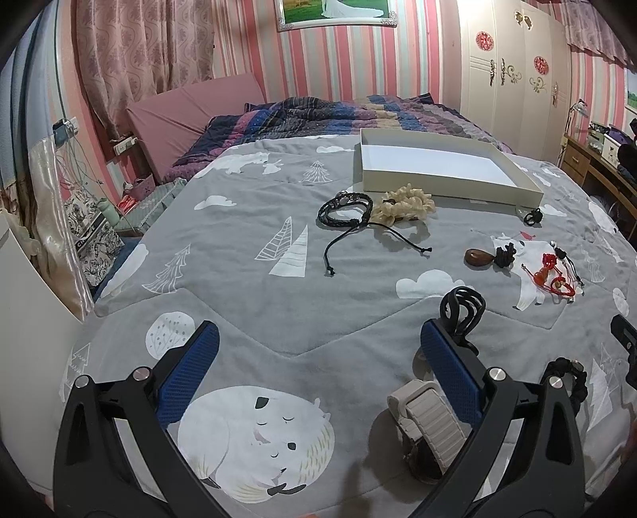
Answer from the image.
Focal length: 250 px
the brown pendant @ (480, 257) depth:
8.8 inches.
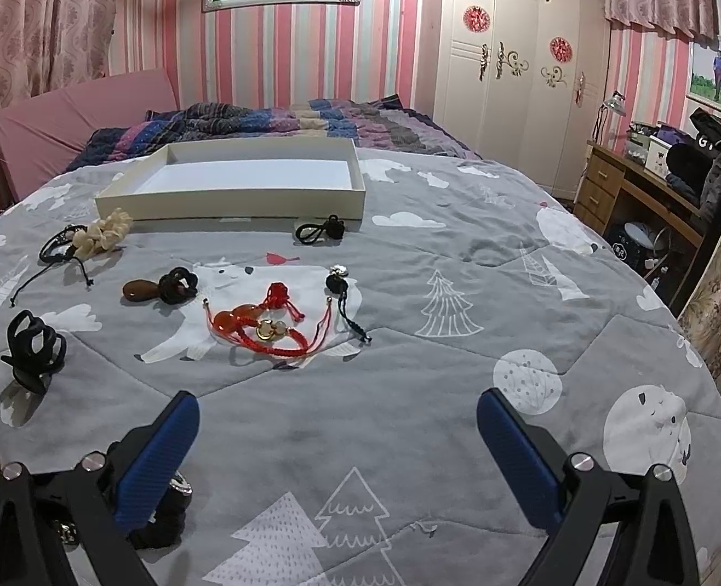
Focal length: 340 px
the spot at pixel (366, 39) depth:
88.8 inches.
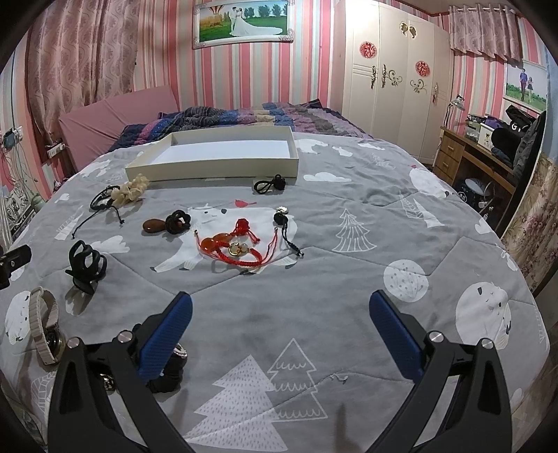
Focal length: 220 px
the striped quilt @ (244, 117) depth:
63.5 inches.
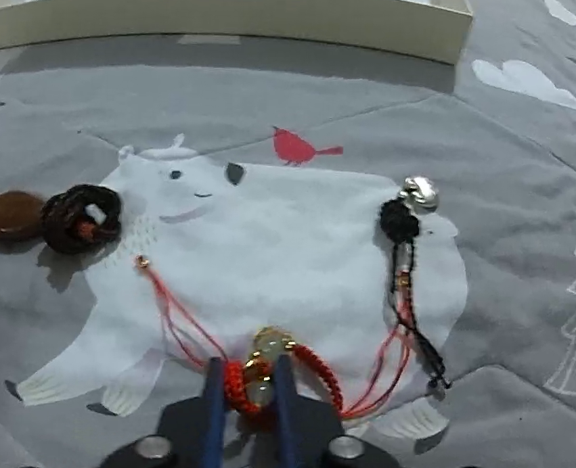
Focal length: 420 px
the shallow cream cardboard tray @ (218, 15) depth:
7.9 inches.
